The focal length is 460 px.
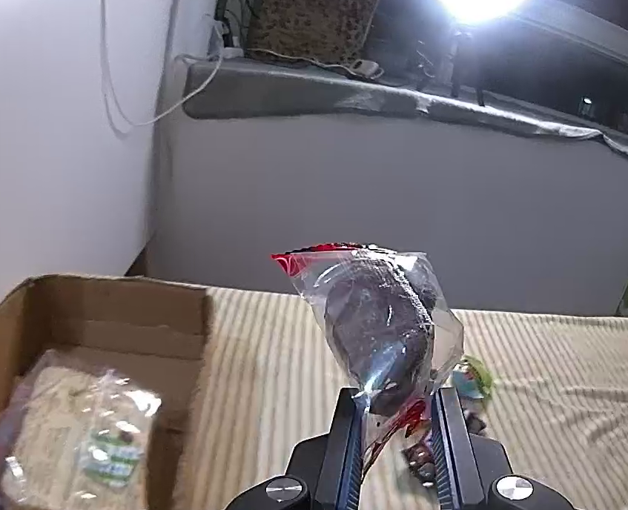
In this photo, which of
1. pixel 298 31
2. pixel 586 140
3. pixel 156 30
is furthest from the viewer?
pixel 298 31

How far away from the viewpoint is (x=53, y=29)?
365 millimetres

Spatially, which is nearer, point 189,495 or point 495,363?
point 189,495

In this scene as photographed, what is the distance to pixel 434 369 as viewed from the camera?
105 millimetres

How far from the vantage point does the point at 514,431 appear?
12.05 inches

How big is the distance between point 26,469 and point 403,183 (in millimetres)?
761

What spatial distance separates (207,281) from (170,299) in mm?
589

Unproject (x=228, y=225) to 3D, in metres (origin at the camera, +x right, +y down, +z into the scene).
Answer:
(-0.164, -0.056, 0.862)

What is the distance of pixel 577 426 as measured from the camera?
311mm

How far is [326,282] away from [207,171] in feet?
2.413

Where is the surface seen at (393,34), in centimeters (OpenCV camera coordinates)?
(23.1, -72.5, 135.7)

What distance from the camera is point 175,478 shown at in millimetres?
242

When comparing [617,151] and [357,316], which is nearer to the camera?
[357,316]

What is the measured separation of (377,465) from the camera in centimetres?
27.2

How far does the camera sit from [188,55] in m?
0.784

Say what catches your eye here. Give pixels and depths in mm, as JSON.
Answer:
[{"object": "bread packet", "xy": [87, 428], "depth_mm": 214}, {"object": "dark chocolate cake", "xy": [380, 328], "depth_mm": 113}, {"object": "box", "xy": [35, 310], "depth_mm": 318}]

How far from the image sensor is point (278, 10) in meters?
1.287

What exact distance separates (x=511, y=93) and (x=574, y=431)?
1445 mm
